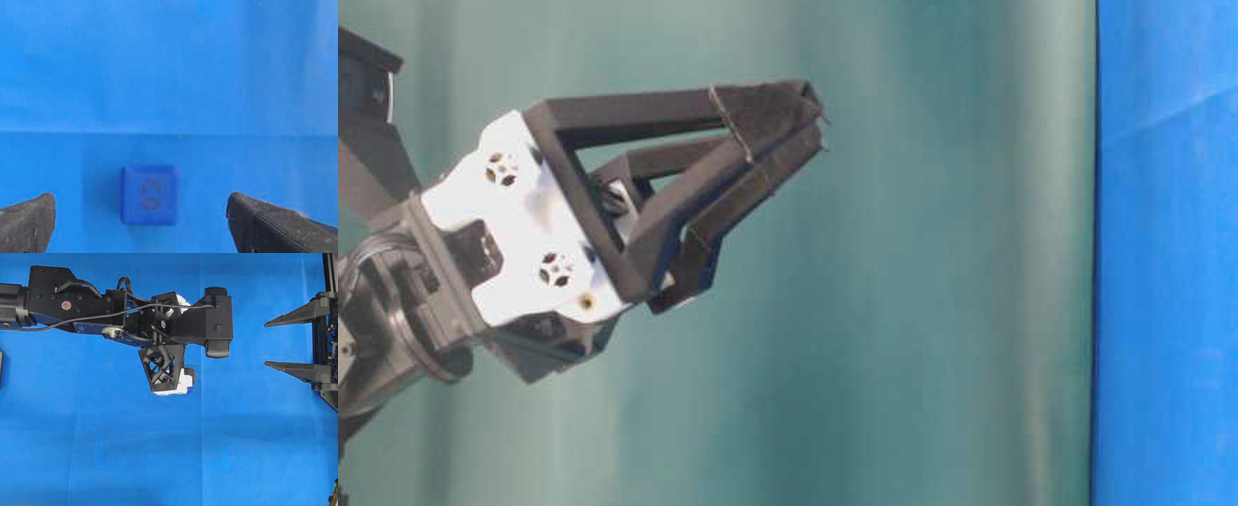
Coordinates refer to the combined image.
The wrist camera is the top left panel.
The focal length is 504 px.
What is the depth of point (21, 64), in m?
0.377
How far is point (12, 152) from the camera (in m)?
0.377
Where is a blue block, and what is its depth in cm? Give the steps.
Pixel: (148, 195)
Edge pixels: (149, 164), (149, 224)
Span in the image = 224 - 164 = 60 px
Physical span ≈ 4.1 cm
Depth = focal length · physical span / span in the image = 504 · 4.1 / 60 = 34.4 cm
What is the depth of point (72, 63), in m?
0.377
